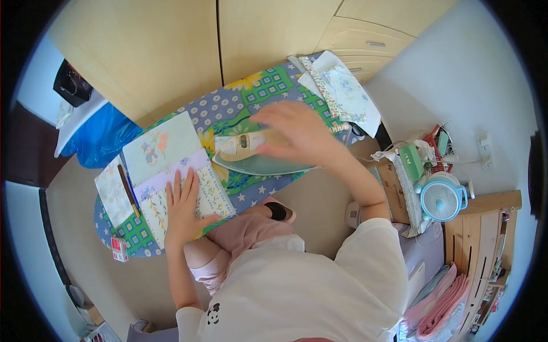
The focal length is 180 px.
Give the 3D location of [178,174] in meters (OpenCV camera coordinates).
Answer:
(-0.211, -0.001, 0.347)

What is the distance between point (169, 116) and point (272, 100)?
26.5 centimetres

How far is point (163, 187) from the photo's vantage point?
34.1cm

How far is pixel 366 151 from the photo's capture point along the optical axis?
191.0cm

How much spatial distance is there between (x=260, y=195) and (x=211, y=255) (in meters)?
0.27

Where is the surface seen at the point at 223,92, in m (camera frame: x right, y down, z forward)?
(-0.128, -0.211, 0.398)

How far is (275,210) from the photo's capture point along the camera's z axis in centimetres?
76.2

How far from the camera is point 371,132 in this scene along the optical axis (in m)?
0.44

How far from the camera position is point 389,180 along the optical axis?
749 millimetres

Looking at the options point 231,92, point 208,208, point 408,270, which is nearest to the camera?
point 208,208

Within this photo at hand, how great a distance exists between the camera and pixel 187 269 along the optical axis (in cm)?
31.4

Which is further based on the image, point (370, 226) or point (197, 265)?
point (197, 265)

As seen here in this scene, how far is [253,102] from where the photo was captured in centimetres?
40.6

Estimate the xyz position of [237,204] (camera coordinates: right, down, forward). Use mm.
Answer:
(-80, 64, 380)

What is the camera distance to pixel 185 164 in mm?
360

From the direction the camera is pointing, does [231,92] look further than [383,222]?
Yes

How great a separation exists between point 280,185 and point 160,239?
31.2 centimetres

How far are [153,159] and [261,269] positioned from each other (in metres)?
0.34

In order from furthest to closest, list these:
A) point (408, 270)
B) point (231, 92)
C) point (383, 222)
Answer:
point (408, 270) > point (231, 92) > point (383, 222)

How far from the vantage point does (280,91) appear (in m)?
0.42

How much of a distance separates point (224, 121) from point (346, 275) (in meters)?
0.40

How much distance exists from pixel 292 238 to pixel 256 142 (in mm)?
348

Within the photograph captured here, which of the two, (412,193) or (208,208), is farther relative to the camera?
(412,193)
